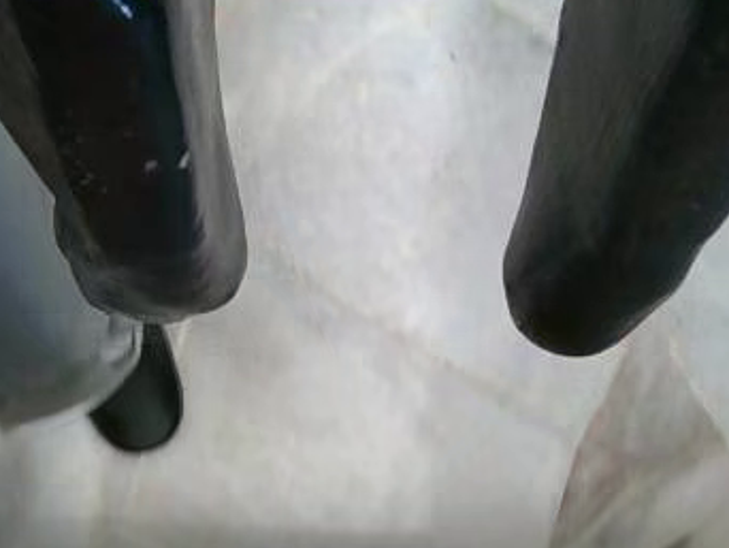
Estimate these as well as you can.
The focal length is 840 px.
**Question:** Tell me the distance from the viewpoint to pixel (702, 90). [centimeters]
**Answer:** It's 6.3 cm away.

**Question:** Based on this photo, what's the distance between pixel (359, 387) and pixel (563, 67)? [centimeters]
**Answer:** I get 55.3 cm.

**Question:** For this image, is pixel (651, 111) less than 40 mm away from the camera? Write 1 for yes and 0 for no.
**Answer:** 0

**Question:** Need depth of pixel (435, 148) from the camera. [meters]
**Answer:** Looks like 0.666 m.

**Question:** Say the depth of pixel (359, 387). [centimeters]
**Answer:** Pixel (359, 387) sits about 62.9 cm away.

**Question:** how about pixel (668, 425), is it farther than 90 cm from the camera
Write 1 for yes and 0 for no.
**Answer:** 0

